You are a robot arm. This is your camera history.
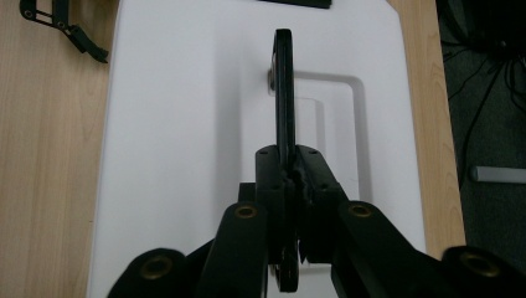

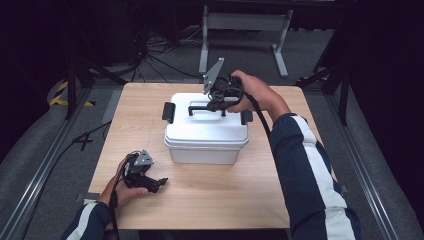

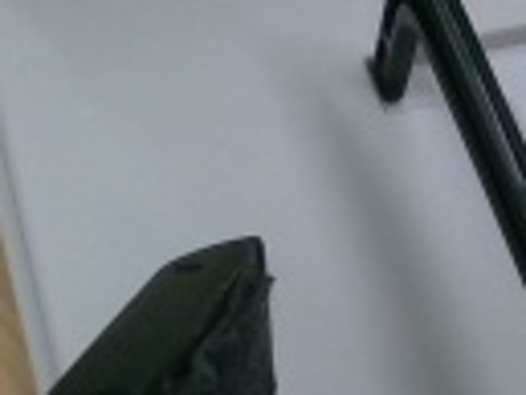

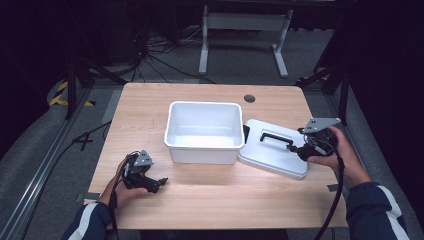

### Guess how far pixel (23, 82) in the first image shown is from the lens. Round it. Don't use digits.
Twenty-seven centimetres

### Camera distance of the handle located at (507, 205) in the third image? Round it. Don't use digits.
Sixteen centimetres

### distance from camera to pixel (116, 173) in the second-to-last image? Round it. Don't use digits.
Twenty centimetres

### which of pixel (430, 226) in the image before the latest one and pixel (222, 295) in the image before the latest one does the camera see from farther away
Pixel (430, 226) in the image before the latest one

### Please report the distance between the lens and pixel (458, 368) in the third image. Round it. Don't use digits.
Eighteen centimetres

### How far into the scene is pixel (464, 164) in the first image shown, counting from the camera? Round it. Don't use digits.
One hundred twenty centimetres

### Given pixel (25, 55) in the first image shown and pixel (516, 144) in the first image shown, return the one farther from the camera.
Pixel (516, 144) in the first image shown

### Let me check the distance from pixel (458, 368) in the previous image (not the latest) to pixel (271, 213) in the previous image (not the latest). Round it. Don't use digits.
Five centimetres

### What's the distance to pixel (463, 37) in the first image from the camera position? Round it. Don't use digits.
One hundred twenty-five centimetres

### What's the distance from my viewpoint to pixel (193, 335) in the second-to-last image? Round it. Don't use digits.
Eight centimetres

